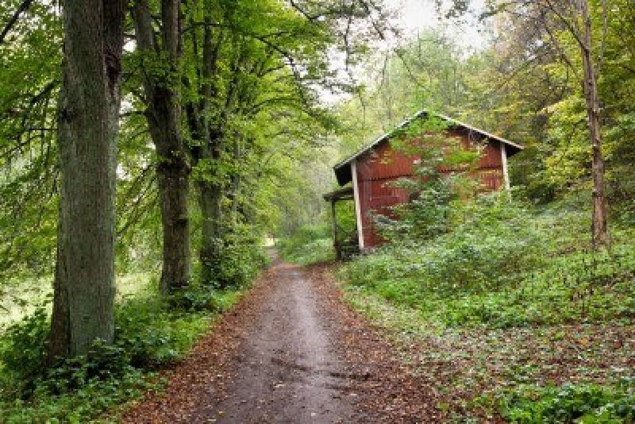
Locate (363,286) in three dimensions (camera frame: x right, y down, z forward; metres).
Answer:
(1.41, 2.25, 15.05)

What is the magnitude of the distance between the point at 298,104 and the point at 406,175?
823 centimetres

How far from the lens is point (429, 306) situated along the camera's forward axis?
10258 millimetres

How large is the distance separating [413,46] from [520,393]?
6158 mm

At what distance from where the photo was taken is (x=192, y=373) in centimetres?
753

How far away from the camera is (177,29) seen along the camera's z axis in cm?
1140

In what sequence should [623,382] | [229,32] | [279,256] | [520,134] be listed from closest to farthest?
1. [623,382]
2. [229,32]
3. [520,134]
4. [279,256]

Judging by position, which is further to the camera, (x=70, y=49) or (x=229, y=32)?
(x=229, y=32)

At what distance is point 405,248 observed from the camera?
17203 millimetres

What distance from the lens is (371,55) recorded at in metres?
14.6

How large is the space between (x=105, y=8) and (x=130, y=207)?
8.84 meters

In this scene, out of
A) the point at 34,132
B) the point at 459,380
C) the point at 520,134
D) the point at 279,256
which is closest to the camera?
the point at 459,380

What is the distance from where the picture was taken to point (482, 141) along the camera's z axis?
2277 centimetres

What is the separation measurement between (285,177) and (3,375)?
26.4m

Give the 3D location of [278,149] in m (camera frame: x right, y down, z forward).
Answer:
(-2.28, -3.61, 28.77)

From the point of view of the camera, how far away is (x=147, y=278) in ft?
76.3

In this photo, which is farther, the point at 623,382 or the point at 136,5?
the point at 136,5

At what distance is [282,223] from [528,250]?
4458 centimetres

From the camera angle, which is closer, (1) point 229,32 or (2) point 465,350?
(2) point 465,350

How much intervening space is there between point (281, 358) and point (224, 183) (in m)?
9.64

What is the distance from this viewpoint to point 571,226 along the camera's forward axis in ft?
54.0

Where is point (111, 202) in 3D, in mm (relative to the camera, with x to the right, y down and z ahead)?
(-2944, -130, 7098)

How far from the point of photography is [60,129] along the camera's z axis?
22.5 feet
